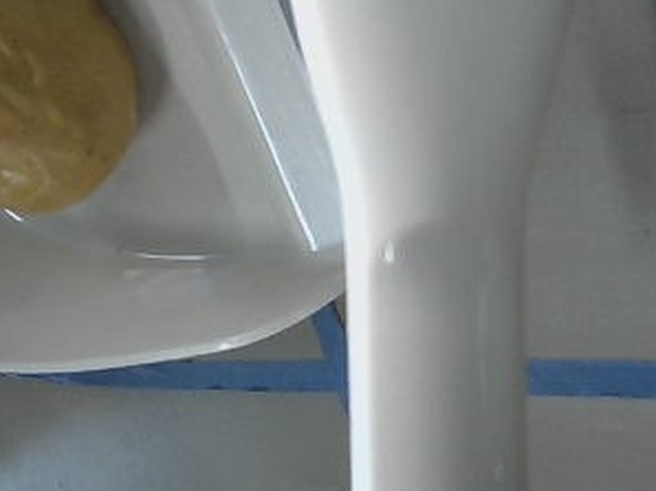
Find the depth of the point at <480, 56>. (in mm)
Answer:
about 118 mm
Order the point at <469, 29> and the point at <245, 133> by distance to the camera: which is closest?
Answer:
the point at <469, 29>
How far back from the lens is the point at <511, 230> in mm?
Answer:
about 125 mm
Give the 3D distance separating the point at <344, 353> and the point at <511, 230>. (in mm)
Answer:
about 146 mm
